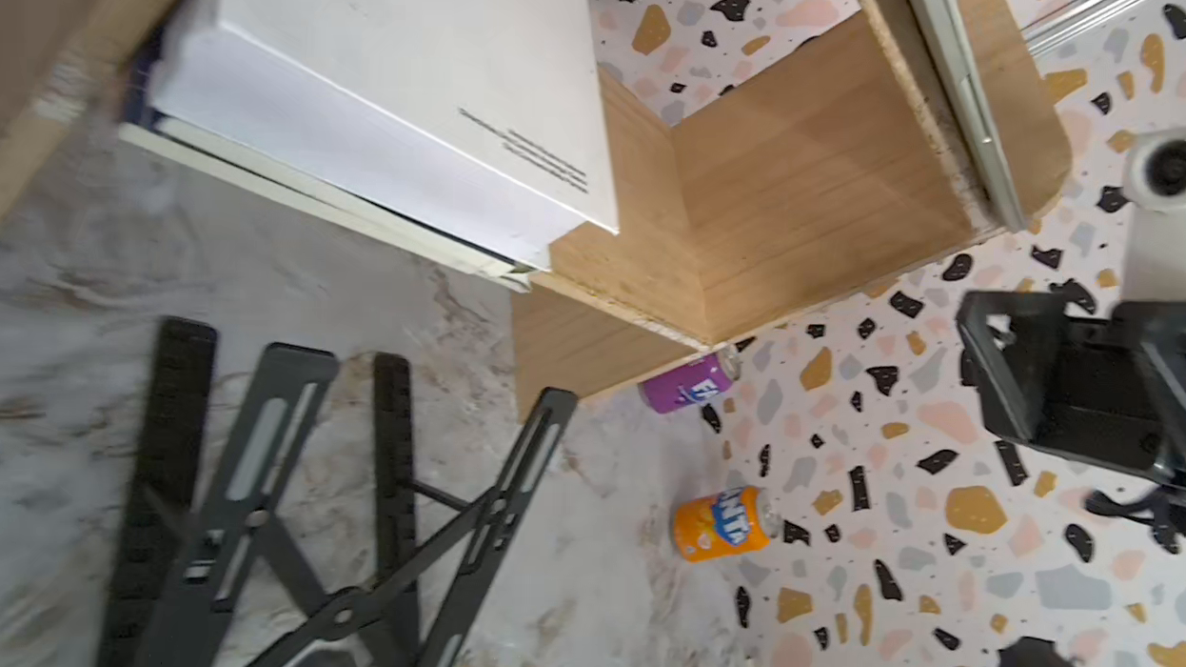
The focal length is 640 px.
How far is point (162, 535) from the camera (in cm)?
34.5
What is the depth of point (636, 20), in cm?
67.5
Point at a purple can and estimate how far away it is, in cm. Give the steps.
Location: (712, 378)
Edges: (646, 402), (739, 364)
Apparent size = √((739 - 646)² + (402 - 364)²) = 100 px
Real size ≈ 12.2 cm
Depth = focal length × real size / apparent size = 640 × 12.2 / 100 = 78.1 cm
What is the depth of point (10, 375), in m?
0.319
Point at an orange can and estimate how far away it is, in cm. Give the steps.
Location: (719, 525)
Edges: (673, 538), (773, 511)
Apparent size = √((773 - 673)² + (538 - 511)²) = 104 px
Real size ≈ 11.9 cm
Depth = focal length × real size / apparent size = 640 × 11.9 / 104 = 73.2 cm
